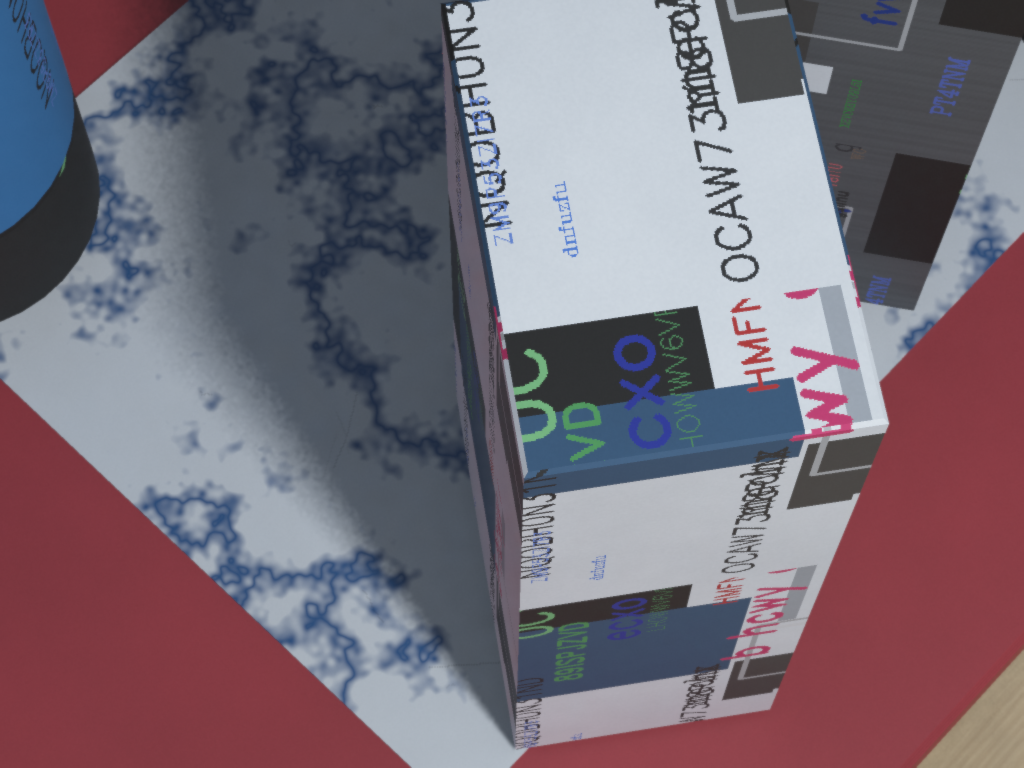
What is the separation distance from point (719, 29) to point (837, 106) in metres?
0.104

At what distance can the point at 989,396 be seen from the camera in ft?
1.978

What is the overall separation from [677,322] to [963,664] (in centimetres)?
20.6

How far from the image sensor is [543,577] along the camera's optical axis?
44.5 cm

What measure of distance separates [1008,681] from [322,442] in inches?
36.13

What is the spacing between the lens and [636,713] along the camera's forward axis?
21.74 inches

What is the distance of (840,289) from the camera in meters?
0.406

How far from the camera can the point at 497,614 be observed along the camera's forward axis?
0.554m

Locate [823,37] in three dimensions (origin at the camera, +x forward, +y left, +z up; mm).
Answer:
(498, -65, 72)

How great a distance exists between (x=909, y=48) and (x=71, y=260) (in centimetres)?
22.9

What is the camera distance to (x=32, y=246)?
0.586m

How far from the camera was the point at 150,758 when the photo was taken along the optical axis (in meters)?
0.566

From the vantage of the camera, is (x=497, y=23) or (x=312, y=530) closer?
(x=497, y=23)

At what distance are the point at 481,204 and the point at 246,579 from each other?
0.647 ft

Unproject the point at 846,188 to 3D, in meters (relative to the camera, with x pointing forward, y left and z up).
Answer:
(0.557, -0.078, 0.045)

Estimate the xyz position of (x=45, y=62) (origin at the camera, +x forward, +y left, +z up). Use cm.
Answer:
(54.7, 10.7, 7.4)

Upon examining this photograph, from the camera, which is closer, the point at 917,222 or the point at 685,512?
the point at 685,512

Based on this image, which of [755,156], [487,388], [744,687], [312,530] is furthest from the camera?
[312,530]

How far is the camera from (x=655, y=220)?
1.347 ft

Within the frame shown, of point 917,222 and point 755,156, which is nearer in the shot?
point 755,156

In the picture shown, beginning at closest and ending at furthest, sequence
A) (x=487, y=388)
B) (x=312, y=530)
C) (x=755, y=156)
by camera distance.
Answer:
(x=755, y=156) < (x=487, y=388) < (x=312, y=530)

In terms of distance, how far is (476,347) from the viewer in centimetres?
47.7
